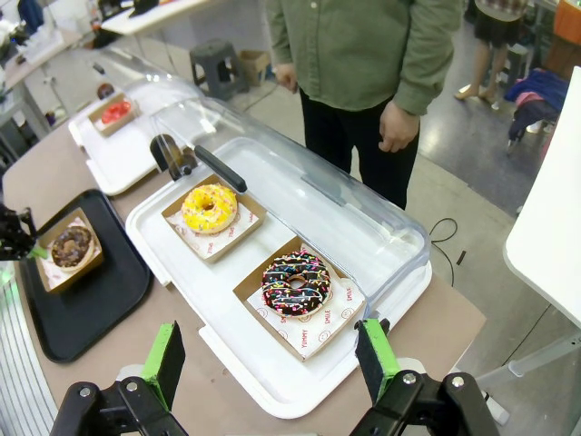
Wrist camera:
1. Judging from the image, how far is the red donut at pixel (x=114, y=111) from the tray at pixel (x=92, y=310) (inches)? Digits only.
22.0
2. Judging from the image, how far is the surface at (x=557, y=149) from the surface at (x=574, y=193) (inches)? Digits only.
5.0
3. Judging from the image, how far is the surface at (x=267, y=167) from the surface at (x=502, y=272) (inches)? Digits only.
54.4
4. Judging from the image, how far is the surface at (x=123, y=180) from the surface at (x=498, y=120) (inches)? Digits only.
87.5
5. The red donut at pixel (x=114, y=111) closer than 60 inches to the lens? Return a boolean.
true
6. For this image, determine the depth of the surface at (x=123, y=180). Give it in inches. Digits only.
24.0
